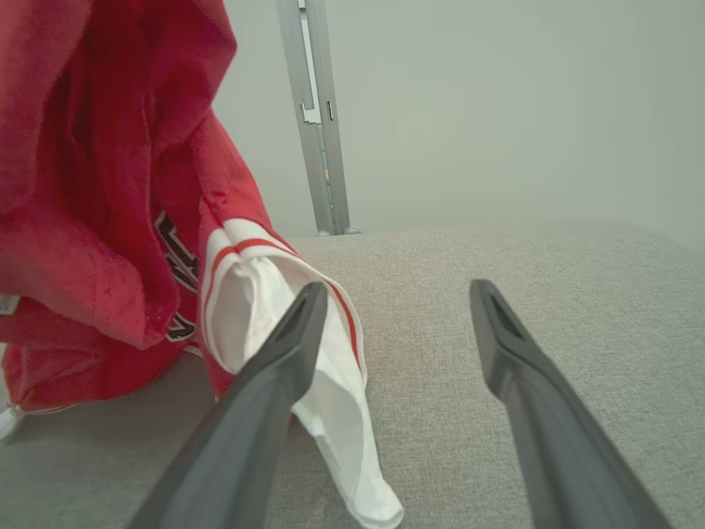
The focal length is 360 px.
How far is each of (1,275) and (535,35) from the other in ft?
2.582

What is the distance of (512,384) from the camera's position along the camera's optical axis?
75 mm

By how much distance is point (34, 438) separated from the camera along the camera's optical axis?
24.8 centimetres

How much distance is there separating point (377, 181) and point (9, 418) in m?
0.648

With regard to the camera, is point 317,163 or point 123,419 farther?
point 317,163

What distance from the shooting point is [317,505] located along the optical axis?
19.1 centimetres

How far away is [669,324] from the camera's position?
271 mm

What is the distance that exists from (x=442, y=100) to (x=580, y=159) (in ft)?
1.055

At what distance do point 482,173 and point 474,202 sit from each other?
0.065 meters

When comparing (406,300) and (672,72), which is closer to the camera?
(406,300)

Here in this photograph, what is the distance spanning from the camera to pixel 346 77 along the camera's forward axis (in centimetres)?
67.4

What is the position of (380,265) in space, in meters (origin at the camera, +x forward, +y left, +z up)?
(0.393, -0.031, -0.001)

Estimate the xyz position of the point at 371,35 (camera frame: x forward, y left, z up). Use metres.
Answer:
(0.639, -0.033, 0.408)

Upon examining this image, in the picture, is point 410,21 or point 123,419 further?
point 410,21

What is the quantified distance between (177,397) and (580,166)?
2.678 ft

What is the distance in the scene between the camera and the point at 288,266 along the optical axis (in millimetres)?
161

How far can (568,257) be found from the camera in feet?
1.226

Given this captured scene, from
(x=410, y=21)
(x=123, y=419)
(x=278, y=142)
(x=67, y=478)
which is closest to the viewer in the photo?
(x=67, y=478)

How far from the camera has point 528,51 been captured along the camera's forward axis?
2.077 feet

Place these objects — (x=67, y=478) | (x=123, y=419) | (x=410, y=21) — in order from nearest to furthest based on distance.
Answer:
(x=67, y=478) < (x=123, y=419) < (x=410, y=21)

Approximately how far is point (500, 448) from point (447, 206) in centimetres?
63.6

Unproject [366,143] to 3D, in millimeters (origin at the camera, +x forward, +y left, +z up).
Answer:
(730, -28, 244)

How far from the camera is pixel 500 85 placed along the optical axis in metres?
0.663
